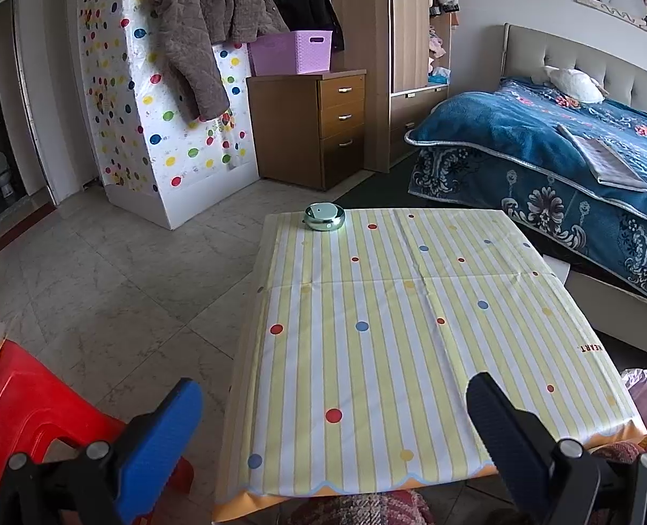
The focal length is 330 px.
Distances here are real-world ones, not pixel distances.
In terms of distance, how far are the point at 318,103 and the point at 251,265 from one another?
0.774 meters

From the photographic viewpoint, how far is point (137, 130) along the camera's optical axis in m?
1.164

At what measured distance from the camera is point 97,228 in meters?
1.580

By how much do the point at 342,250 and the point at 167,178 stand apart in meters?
1.162

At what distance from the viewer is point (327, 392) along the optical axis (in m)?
0.301

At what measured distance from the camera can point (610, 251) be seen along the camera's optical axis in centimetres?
53.4

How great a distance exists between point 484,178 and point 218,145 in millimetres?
1250

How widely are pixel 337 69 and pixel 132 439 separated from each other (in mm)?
1860

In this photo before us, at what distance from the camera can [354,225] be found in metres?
0.548

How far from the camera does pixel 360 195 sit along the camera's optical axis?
5.129 feet

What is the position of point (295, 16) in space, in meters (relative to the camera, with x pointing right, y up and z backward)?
(-0.152, 1.268, -1.337)

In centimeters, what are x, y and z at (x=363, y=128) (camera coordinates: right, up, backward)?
(20.9, 72.5, -167.1)

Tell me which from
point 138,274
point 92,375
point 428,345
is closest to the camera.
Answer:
point 428,345

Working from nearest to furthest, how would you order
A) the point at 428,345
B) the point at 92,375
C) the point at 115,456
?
the point at 115,456, the point at 428,345, the point at 92,375

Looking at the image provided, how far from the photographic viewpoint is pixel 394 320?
1.219ft

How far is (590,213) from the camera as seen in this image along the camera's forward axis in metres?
0.531

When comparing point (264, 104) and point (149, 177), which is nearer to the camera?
point (149, 177)

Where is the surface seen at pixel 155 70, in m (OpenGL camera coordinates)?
(-0.687, 0.803, -1.055)

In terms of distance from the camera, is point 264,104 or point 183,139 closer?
point 183,139

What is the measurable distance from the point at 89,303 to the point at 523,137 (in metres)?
1.501

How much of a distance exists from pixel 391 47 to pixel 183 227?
4.406 feet

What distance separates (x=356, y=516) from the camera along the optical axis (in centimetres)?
20.1
